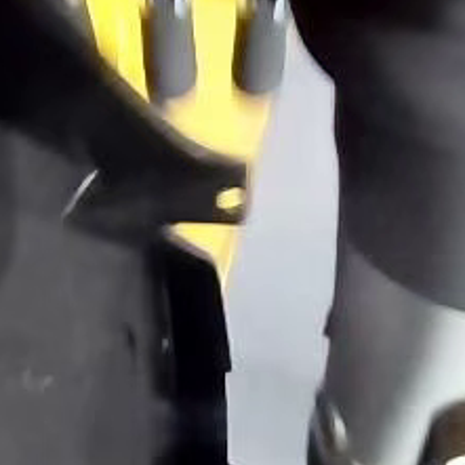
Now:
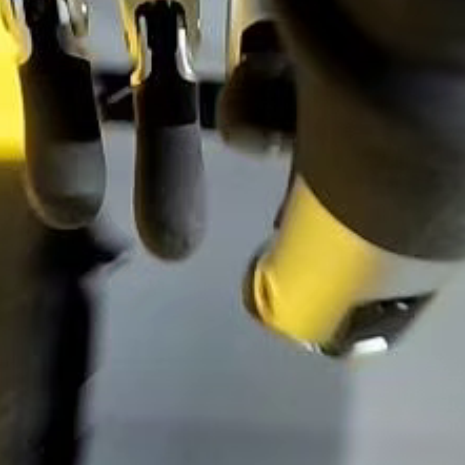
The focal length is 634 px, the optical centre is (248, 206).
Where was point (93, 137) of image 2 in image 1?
moved
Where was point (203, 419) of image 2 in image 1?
hidden
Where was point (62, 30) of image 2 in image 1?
moved
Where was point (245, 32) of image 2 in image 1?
moved
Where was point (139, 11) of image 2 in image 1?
moved
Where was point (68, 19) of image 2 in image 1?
moved
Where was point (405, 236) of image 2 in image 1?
on the gripper
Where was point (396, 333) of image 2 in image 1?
on the gripper
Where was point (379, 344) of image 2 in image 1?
on the gripper
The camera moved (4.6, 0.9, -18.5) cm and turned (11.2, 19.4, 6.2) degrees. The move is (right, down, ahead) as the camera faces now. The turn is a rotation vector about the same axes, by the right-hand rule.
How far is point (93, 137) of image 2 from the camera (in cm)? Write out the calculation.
In image 1: it moved, so can't triangulate
Estimated depth ≈ 14.5 cm
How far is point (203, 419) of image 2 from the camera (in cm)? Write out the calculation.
In image 1: hidden, so can't triangulate
Estimated depth ≈ 72.7 cm
